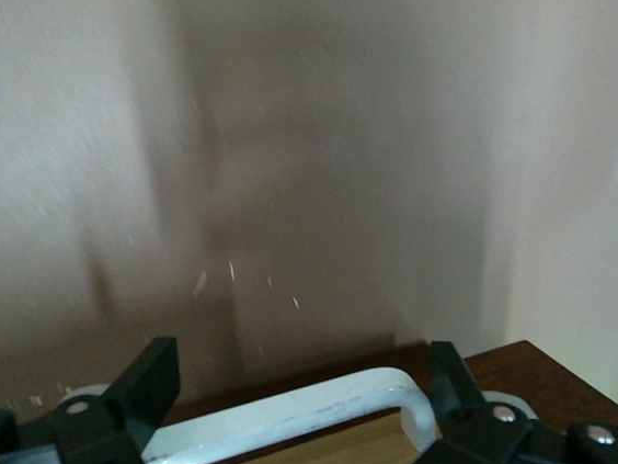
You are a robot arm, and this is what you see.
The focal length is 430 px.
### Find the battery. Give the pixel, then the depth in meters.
No battery visible

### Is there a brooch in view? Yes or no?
No

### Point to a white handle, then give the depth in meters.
288,415, 0.132 meters

